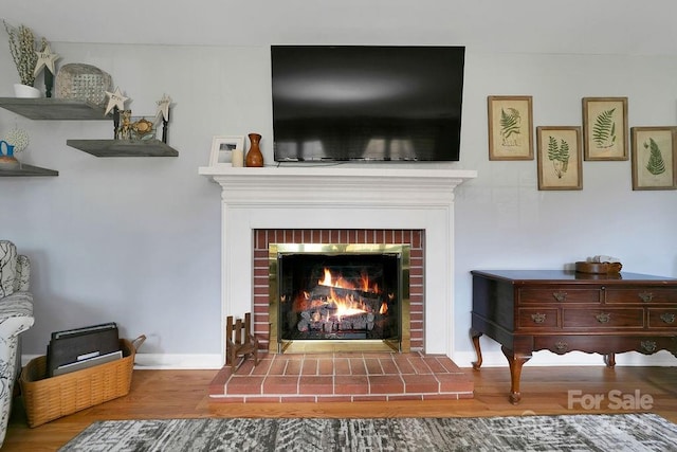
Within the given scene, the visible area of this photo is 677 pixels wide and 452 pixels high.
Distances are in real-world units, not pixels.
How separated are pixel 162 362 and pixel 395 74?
8.14ft

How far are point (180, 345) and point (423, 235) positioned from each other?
1.83 metres

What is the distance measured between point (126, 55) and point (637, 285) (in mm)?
3410

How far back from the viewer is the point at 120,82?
233cm

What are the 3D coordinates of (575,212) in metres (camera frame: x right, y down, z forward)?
(1.67, -0.10, 2.42)

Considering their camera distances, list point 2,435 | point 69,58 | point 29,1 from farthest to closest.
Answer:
point 69,58, point 29,1, point 2,435

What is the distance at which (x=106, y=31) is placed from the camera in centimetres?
221

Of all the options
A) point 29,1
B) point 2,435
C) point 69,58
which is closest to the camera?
point 2,435

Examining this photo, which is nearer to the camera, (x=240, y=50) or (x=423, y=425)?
(x=423, y=425)

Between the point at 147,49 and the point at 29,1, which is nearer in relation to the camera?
the point at 29,1

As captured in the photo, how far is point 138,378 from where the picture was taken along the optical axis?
219cm

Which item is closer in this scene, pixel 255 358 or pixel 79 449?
pixel 79 449

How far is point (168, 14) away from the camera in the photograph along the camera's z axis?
2.05m

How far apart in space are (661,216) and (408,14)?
225cm

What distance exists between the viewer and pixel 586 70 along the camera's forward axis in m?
2.43

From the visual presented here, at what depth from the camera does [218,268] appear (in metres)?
2.36

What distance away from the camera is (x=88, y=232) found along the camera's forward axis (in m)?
2.33

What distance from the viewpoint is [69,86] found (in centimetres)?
220

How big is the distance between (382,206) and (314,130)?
68 centimetres

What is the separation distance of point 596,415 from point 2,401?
273 cm

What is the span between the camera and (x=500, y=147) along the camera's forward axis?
2398 millimetres

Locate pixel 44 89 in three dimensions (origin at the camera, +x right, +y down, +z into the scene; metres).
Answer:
(-1.96, -0.91, 2.30)

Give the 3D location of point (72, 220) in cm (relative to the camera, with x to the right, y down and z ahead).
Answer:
(-179, -4, 232)
